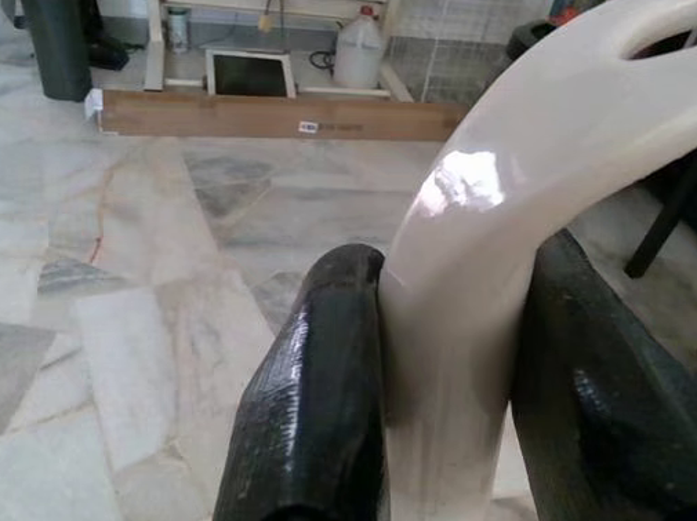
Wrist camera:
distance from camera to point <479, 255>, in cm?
6 cm
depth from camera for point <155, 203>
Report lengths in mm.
1278 mm
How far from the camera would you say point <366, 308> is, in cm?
7 cm
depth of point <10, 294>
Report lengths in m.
1.02 m
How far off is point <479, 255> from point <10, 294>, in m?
1.15 m
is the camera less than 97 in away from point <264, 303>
yes
